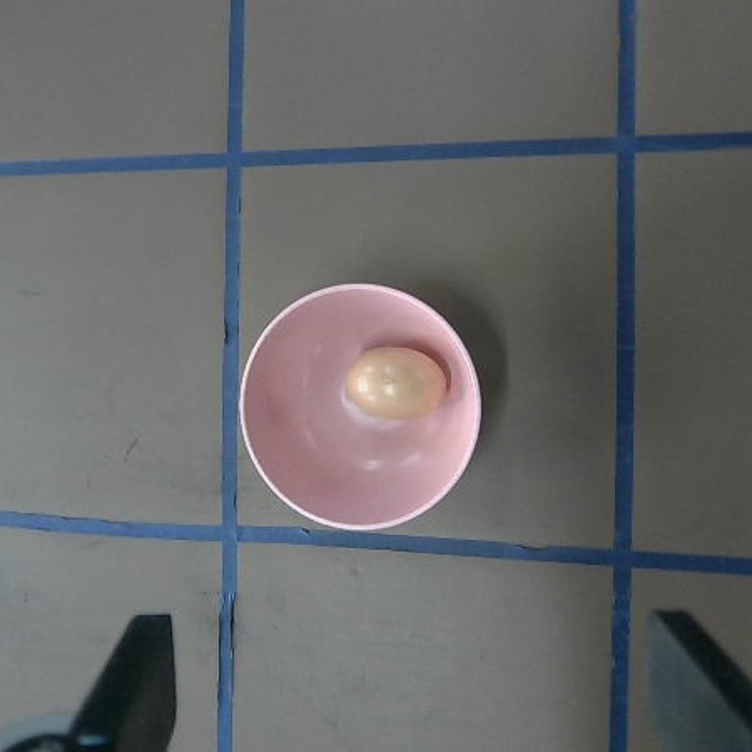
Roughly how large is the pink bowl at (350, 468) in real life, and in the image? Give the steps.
Actual size ~ 13.5 cm
Edge pixels: (360, 284), (360, 528)
Apparent size = 528 - 284 = 244 px
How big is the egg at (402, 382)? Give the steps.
Actual size ~ 5.7 cm
Edge pixels: (346, 382), (445, 382)
Apparent size = 445 - 346 = 99 px
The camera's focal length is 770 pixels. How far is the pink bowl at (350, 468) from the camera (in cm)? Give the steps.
Depth = focal length * actual size / apparent size = 770 * 13.5 / 244 = 42.6 cm
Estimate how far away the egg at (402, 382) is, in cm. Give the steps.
Depth = focal length * actual size / apparent size = 770 * 5.7 / 99 = 44.3 cm
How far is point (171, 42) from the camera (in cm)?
50.9
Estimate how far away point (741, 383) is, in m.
0.44
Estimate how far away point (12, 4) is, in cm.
53.3
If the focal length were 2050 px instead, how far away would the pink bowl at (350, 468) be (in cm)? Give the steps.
Depth = focal length * actual size / apparent size = 2050 * 13.5 / 244 = 113.4 cm
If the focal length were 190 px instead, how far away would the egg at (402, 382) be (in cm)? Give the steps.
Depth = focal length * actual size / apparent size = 190 * 5.7 / 99 = 10.9 cm
